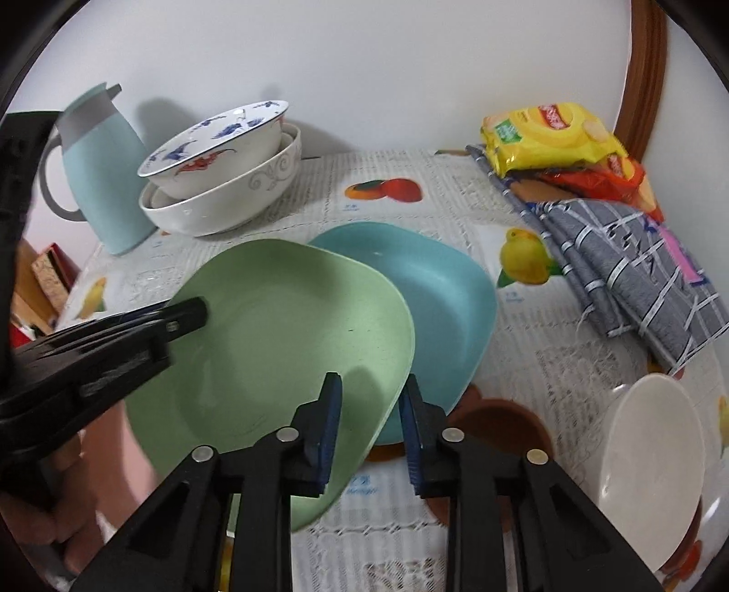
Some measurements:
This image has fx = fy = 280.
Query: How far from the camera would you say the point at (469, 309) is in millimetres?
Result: 175
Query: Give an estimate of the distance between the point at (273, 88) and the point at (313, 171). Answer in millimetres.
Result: 141
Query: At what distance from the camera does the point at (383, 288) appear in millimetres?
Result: 139
